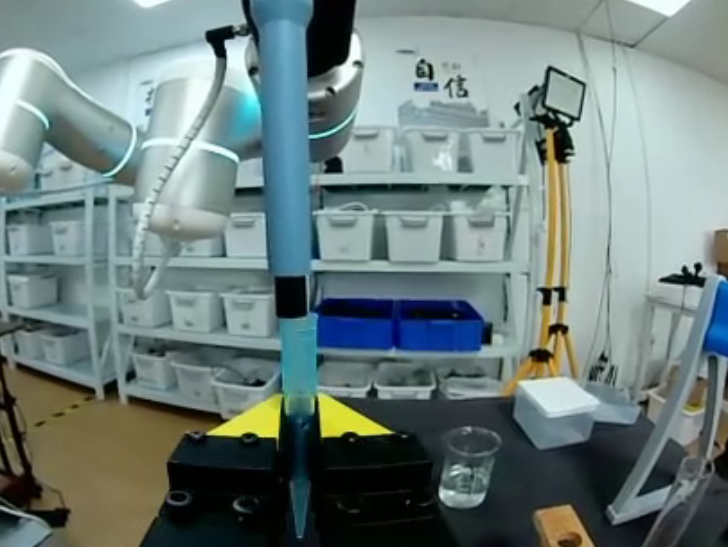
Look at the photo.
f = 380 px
Input: What's the z-distance of point (56, 506) from the camera? Use a full sentence.
Output: Point (56, 506) appears at a camera distance of 3.0 ft.
Input: For point (396, 24) and point (428, 161), whose distance to the camera is larger? Use a full sentence.
Output: Between point (396, 24) and point (428, 161), the greater distance from the camera belongs to point (396, 24).
Input: Estimate the distance between the camera and point (550, 195). Use a full sentence.
Output: The picture puts point (550, 195) at a depth of 5.2 ft.
Input: Could you figure out which of point (513, 526) and point (369, 346) is farther away? Use a full sentence.
Output: Out of point (513, 526) and point (369, 346), the one further from the camera is point (369, 346).
Input: distance camera point (399, 35)
Use a full sentence.
Output: From where the picture was taken, point (399, 35) is about 7.3 ft away.
Input: How far is point (513, 526) to point (428, 161)? Use a full sentence.
Output: The distance separating point (513, 526) and point (428, 161) is roughly 5.5 ft.
Input: How far would I have to move to get from point (369, 346) to point (396, 24) in a straight line? Use a full sentence.
Output: In the real scene, point (369, 346) and point (396, 24) are separated by 6.9 ft, point to point.
